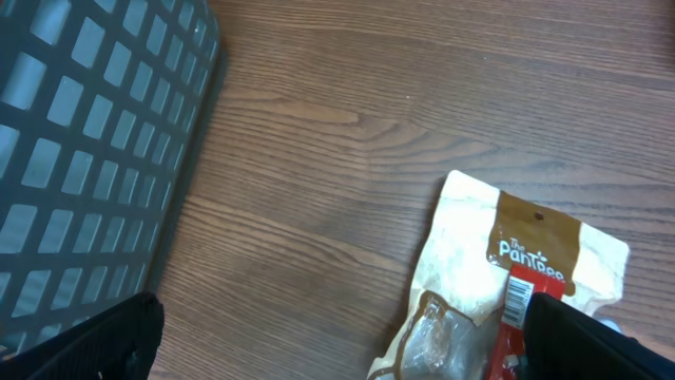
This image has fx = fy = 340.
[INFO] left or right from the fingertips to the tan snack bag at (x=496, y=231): right
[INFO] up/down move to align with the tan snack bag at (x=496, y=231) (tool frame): 3.1 inches down
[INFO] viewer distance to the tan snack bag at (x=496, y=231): 10.9 inches
